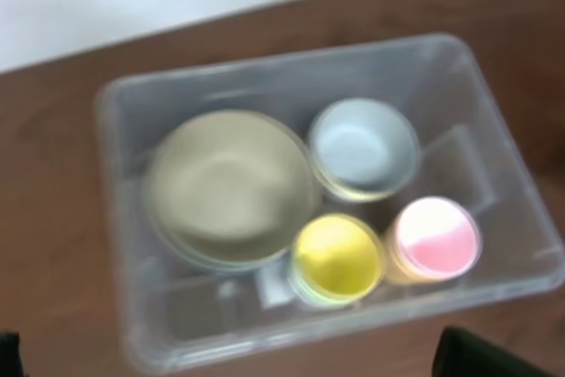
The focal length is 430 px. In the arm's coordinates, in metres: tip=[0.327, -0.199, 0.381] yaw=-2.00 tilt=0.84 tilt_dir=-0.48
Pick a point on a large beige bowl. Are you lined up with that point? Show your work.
Large beige bowl: at (230, 188)
Where the gripper would land if lowered vertically: (200, 365)
Offset right in the picture ≈ 0.032 m
Offset up in the picture ≈ 0.192 m
Picture right, in the arm's axes = (cos(yaw), sin(yaw)) = (cos(-2.00), sin(-2.00)) = (-0.416, -0.909)
Picture up, in the arm's axes = (-sin(yaw), cos(yaw)) = (0.909, -0.416)
Move = offset right × picture right + offset up × picture up = 0.032 × (-0.416, -0.909) + 0.192 × (0.909, -0.416) = (0.161, -0.109) m
Goal = tip + move = (0.327, -0.199) + (0.161, -0.109) = (0.488, -0.308) m
Distance to move = √(0.161² + (-0.109)²) = 0.194 m
Lined up (within 0.02 m)? 0.194 ≥ 0.02, so no
